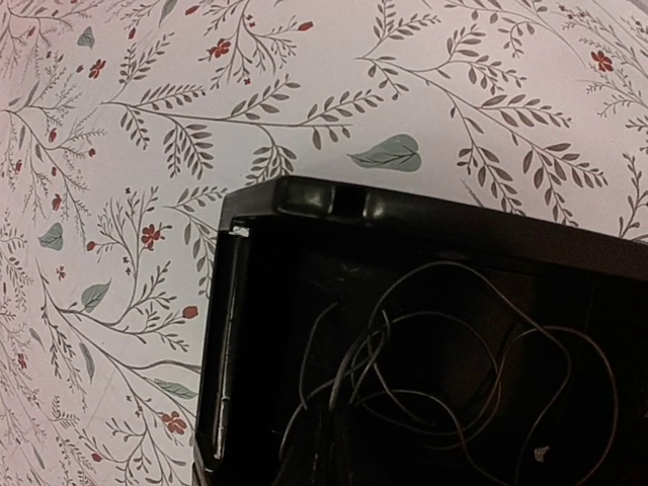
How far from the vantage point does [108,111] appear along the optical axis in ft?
0.606

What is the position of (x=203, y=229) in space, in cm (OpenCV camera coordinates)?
(-6.1, -0.6, 16.6)

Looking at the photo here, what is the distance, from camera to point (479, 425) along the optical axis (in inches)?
5.22

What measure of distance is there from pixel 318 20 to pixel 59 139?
19.9cm

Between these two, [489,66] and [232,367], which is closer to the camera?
[232,367]

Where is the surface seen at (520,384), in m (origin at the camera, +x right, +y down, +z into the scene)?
(0.089, 0.065, 0.131)

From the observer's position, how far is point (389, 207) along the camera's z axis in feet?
0.241

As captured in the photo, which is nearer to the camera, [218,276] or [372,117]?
[218,276]

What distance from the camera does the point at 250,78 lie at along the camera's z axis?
167mm

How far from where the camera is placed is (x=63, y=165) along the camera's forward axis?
0.191m

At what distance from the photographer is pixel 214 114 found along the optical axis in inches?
6.66

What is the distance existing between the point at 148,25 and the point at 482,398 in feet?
0.973

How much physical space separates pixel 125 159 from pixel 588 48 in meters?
0.279

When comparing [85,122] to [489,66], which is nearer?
[489,66]

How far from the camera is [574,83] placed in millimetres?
136

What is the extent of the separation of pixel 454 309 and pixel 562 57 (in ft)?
0.485

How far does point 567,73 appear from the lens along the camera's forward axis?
137mm
